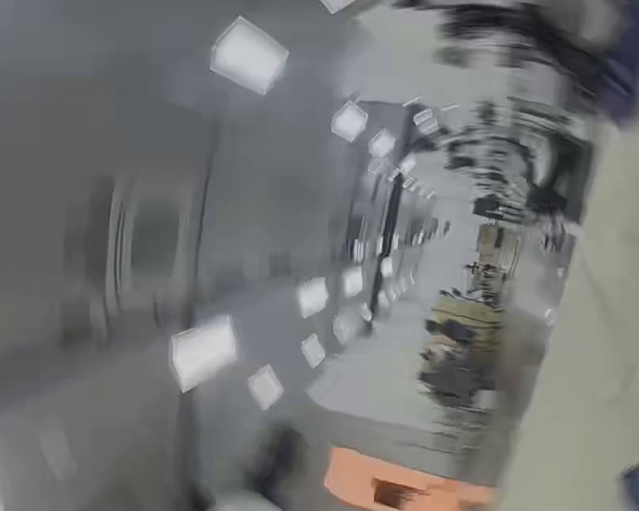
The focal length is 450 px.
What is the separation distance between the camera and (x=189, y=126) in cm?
682.9

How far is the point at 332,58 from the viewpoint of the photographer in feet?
21.981

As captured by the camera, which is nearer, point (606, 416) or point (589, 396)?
point (606, 416)

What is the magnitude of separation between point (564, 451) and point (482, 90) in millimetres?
6270

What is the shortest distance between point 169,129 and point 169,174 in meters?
2.995

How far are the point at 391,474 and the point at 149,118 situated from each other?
6.978 metres

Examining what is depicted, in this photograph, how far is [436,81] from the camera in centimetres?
623.0

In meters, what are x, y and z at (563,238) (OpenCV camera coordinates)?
(2.226, -0.247, 3.797)

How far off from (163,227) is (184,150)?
10.955 feet

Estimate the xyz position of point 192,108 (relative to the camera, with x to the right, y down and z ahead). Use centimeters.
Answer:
(-202.3, -224.5, 674.2)

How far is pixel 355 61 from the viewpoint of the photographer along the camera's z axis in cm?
660.5

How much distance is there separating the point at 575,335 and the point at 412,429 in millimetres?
7173

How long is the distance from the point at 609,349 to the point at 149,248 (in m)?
3.816

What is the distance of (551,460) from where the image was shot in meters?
0.648

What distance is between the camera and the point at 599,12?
3089mm

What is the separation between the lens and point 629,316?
53.2 cm

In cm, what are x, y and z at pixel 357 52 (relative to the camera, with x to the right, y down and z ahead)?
(34.7, -306.8, 656.6)

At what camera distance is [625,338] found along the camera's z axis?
522 mm

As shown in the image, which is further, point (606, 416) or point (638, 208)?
point (638, 208)

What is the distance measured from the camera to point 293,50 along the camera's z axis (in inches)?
270.85
